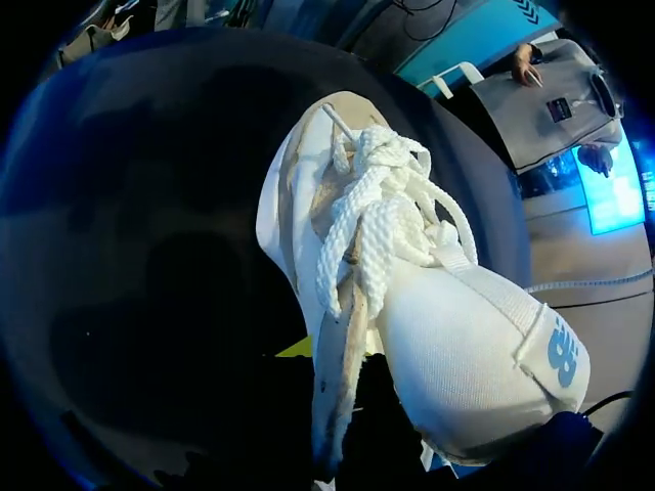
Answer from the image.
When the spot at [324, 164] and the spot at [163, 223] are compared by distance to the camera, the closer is the spot at [324, 164].
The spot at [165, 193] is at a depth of 12.2 cm.
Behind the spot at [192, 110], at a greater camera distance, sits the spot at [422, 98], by 15.7 cm.
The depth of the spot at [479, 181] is 32.3 cm.
